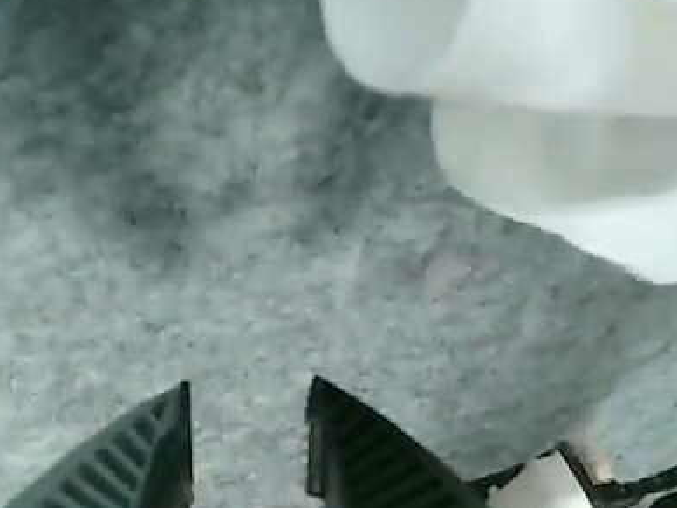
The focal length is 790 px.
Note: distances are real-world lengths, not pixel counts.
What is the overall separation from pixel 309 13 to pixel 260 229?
39 mm

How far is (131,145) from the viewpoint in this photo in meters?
0.115

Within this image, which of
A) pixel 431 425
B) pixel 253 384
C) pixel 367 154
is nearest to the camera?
pixel 367 154

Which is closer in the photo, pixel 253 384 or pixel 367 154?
pixel 367 154

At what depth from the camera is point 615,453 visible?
0.791 feet

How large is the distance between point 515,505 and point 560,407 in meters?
0.037

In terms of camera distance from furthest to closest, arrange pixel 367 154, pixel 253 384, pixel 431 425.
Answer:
pixel 431 425 → pixel 253 384 → pixel 367 154

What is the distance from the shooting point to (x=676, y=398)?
0.747 feet

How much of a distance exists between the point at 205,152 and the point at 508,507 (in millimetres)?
155

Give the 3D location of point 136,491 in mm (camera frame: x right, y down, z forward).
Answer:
(-26, 31, 98)

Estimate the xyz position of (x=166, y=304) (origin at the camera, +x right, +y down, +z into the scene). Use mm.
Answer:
(-31, 9, 139)

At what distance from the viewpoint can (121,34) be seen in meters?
0.103

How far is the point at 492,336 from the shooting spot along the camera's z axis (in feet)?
0.581

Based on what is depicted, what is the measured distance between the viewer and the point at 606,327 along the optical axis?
0.622 feet

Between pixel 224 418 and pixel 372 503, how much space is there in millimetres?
74

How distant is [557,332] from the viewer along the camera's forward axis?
18.4 cm

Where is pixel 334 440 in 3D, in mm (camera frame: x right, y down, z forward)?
(-1, 27, 112)

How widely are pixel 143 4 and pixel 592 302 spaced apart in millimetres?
121

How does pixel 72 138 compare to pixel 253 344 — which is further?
pixel 253 344

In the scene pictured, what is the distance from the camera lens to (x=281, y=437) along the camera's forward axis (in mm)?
179

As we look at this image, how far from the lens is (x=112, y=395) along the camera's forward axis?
15.2cm

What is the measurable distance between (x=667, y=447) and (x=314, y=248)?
16.3 centimetres
